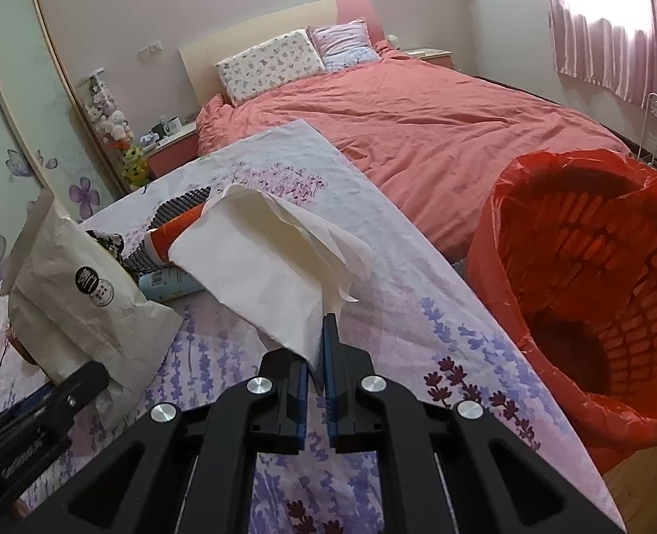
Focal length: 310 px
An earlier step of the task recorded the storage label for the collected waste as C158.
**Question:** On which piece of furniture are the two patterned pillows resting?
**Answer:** On the bed

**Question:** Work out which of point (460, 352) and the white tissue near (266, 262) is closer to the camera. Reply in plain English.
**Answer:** That would be the white tissue near (266, 262).

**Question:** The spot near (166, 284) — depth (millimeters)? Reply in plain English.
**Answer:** Roughly 213 millimeters from the viewpoint.

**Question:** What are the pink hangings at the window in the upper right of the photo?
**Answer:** Pink curtains

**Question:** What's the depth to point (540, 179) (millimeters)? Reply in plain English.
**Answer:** That's 236 millimeters.

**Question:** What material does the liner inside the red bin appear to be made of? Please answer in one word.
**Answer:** Plastic

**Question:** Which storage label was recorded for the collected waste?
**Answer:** The recorded storage label was C158.

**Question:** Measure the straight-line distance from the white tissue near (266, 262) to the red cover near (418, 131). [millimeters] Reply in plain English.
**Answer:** Estimated: 917 millimeters.

